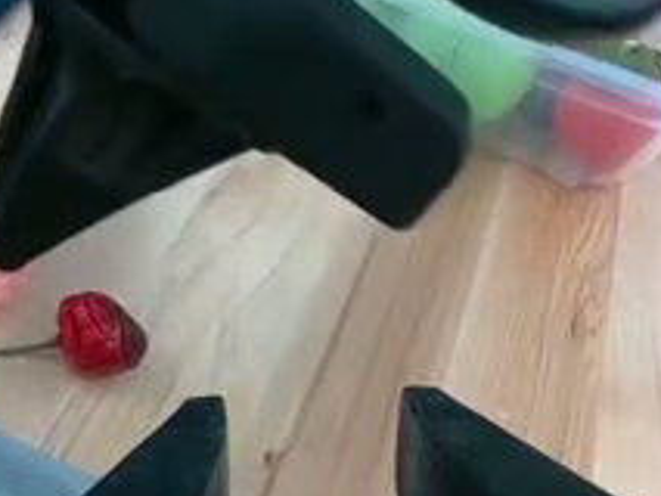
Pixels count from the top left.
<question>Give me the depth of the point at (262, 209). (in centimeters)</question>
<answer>Close to 31.8 centimetres.</answer>
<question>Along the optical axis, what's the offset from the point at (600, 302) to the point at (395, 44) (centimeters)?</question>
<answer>Something like -16.3 centimetres.</answer>
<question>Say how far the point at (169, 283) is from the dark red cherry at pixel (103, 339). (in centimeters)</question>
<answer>4.0 centimetres</answer>
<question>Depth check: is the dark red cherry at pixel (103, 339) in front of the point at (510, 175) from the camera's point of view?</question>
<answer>yes</answer>
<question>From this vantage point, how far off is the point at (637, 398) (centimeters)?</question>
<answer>30.2 centimetres, roughly.</answer>
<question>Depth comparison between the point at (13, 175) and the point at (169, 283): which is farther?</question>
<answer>The point at (169, 283) is more distant.</answer>
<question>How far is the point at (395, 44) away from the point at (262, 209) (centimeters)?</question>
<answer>About 15.4 centimetres, straight-line.</answer>
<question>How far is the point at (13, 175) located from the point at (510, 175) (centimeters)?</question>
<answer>Looks like 19.8 centimetres.</answer>
